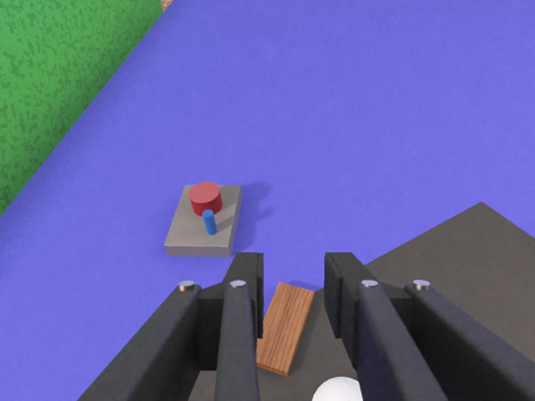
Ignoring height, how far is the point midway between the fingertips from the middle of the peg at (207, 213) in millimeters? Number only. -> 166
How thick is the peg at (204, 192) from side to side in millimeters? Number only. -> 30
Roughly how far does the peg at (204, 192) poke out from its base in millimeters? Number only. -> 19
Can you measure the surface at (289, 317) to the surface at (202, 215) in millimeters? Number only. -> 116
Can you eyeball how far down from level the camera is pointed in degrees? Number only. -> 44
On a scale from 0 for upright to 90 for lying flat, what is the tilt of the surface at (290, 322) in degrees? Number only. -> 90
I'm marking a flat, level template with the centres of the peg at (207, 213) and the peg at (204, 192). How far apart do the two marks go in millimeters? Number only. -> 35
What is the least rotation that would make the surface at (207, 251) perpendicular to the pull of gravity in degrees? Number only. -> 90
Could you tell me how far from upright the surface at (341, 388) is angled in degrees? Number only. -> 65
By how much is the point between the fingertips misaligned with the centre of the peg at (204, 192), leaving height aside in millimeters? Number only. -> 200
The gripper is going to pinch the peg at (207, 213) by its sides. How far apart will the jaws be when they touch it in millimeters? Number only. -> 10
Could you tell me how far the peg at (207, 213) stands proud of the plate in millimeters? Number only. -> 24
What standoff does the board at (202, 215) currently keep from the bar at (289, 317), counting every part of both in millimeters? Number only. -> 56
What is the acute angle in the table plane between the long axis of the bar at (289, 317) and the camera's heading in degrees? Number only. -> 25
